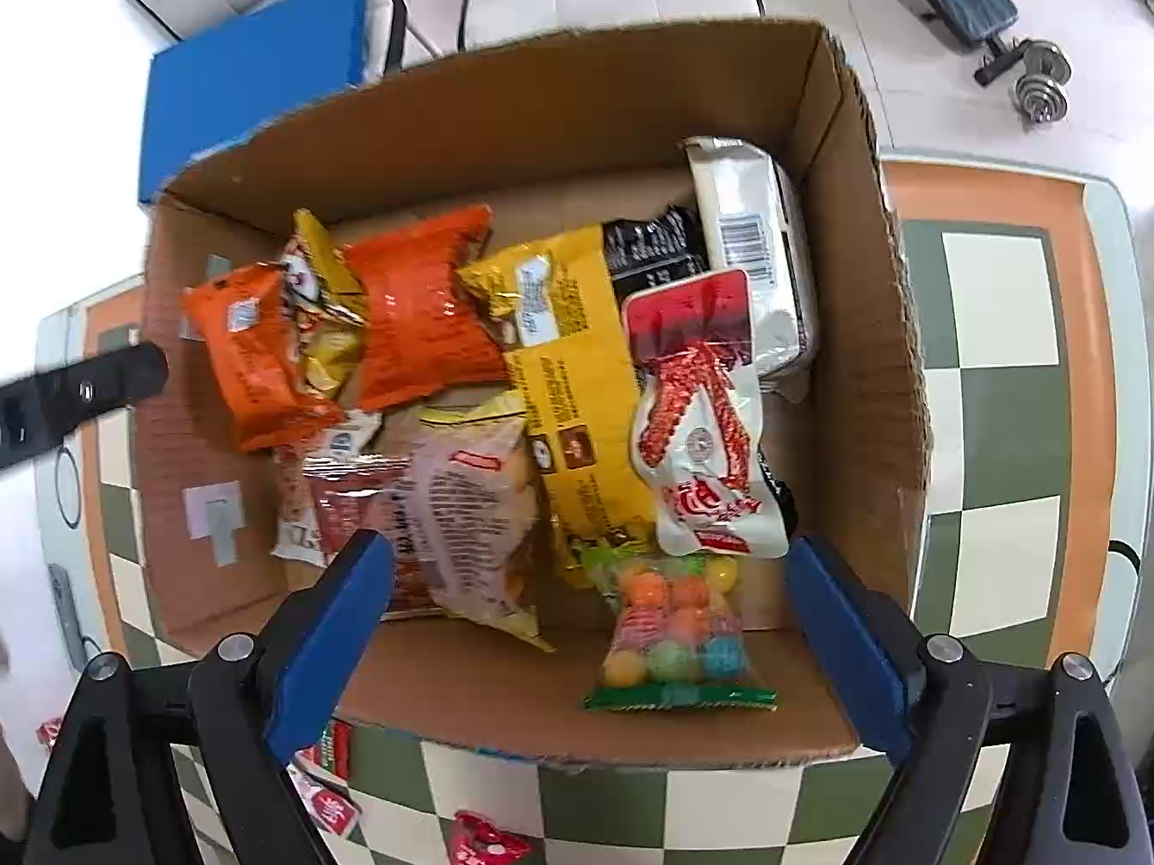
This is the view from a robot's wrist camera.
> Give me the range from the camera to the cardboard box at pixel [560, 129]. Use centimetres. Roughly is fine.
Its depth is about 22 cm.
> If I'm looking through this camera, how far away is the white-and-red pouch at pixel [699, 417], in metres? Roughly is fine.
Close to 0.19 m.
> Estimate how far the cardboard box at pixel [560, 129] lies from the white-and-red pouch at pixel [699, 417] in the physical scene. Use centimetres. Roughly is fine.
~14 cm
